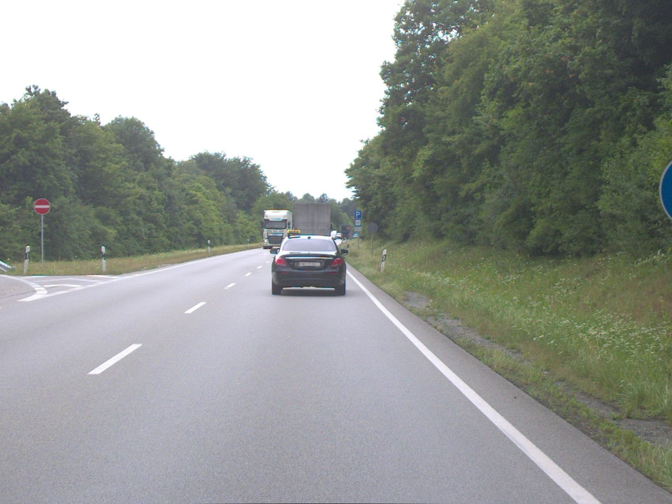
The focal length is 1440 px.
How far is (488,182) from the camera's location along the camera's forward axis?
51076mm

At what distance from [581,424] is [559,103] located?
95.2 ft

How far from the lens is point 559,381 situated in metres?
14.4

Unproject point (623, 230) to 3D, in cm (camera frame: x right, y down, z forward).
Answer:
(602, -45, 3024)

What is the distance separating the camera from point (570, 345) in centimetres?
1832

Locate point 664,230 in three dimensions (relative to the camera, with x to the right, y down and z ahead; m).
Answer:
(6.57, -0.43, 28.92)

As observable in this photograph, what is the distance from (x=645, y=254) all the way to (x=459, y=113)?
1176 inches

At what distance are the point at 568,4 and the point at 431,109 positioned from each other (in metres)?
24.0

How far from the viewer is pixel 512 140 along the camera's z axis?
5116 cm

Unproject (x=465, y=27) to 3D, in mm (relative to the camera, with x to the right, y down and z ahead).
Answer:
(5886, -10126, 65404)

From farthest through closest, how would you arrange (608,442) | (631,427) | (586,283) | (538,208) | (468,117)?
(468,117) → (538,208) → (586,283) → (631,427) → (608,442)

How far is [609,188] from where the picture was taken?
34.9 meters

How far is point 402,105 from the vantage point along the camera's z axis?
64.1m

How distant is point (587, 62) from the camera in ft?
109

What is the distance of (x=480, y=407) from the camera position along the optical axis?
40.1 feet

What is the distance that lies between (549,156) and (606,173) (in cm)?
547

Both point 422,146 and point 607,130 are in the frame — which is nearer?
point 607,130

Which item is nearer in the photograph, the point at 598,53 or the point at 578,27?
the point at 598,53

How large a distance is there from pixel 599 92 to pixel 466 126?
18280 mm

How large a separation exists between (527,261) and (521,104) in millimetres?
5511

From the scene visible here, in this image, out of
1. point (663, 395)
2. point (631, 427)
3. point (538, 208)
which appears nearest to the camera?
point (631, 427)

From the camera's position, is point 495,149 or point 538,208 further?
point 495,149

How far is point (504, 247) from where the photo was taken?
5241cm
